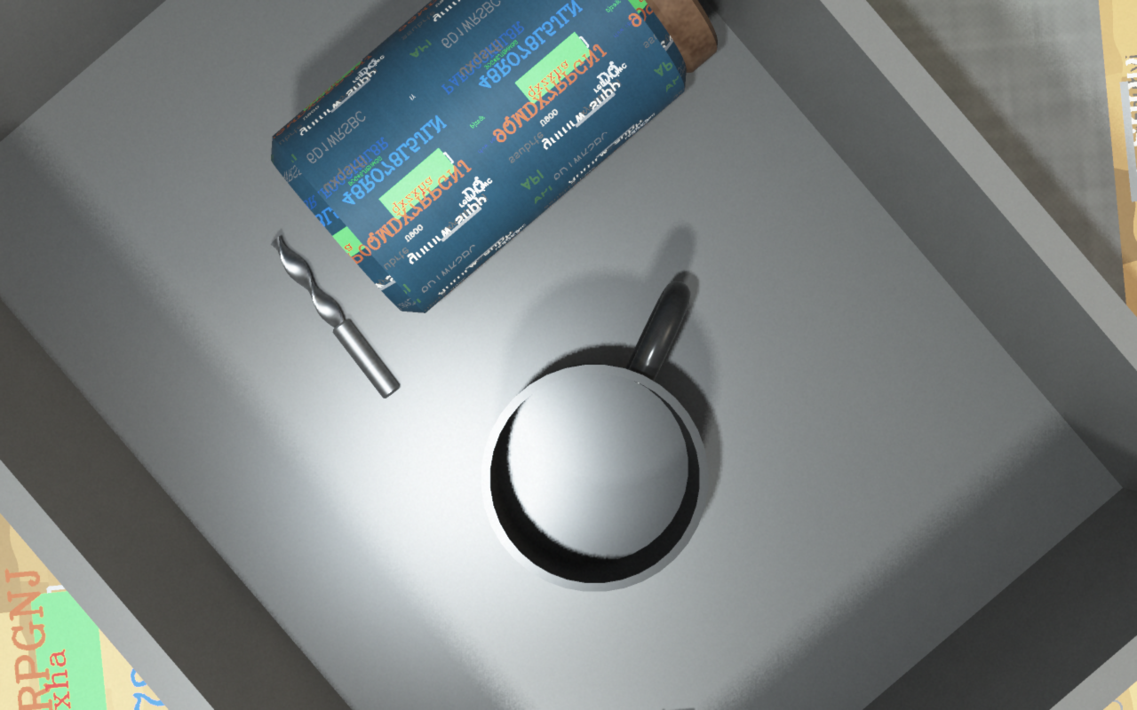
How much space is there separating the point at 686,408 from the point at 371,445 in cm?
12.1

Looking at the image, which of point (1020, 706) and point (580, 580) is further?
point (580, 580)

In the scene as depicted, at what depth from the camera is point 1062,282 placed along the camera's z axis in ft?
2.09

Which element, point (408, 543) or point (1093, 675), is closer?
point (1093, 675)

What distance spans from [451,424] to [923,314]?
185 millimetres

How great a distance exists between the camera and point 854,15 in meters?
0.64

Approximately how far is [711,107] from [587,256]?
0.242 ft

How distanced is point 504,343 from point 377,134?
122mm

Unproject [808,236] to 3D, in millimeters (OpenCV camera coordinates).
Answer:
(92, -45, 804)

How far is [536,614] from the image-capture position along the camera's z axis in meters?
0.80

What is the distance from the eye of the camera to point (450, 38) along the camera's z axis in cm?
71.8

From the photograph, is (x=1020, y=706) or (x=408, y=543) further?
(x=408, y=543)

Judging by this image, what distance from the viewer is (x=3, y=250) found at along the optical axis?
80.4 centimetres

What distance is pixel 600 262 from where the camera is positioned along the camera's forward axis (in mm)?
804

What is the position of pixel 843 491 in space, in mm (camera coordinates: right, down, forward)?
(105, 52, 804)

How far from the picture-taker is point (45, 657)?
2.649ft

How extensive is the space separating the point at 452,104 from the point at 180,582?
18.8 cm

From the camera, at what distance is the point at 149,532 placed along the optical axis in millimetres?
734

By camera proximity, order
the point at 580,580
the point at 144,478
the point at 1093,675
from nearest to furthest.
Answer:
1. the point at 1093,675
2. the point at 580,580
3. the point at 144,478

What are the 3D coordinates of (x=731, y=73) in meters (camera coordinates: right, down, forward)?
(0.062, -0.108, 0.804)

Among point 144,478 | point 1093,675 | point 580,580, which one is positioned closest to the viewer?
point 1093,675

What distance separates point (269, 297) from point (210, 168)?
0.05 meters

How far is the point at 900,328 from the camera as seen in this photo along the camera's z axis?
80.4 centimetres
